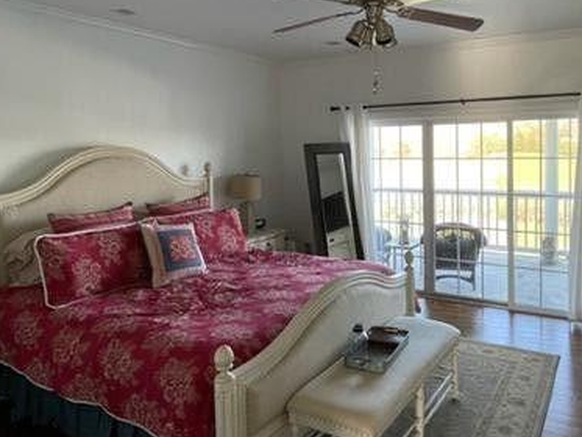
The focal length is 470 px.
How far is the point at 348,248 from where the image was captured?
4974mm

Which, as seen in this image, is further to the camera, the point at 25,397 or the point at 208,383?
the point at 25,397

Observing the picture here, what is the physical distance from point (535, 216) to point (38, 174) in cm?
403

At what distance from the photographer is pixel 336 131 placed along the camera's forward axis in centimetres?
512

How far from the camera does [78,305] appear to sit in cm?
285

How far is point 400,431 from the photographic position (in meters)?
2.71

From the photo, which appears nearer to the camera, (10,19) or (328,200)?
(10,19)

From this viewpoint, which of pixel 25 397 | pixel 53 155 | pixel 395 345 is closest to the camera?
pixel 395 345

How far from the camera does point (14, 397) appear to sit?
3050mm

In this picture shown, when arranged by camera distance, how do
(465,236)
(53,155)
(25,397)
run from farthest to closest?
(465,236)
(53,155)
(25,397)

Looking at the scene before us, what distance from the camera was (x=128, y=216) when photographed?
3.61 m

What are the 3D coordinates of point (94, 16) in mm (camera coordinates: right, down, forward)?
(-1417, -1492, 3568)

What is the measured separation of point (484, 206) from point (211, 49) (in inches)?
120

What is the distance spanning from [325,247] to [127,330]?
8.13 feet

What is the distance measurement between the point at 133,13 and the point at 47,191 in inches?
53.5

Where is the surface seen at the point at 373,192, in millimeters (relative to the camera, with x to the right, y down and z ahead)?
(897, -283, 4982)

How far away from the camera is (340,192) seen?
194 inches

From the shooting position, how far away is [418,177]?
4726mm

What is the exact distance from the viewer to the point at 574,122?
12.4 feet

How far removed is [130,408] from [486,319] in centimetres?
308

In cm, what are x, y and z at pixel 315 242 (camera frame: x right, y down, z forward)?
(27, 22, 472)

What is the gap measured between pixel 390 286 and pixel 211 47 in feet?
9.48

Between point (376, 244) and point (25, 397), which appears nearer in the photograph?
point (25, 397)
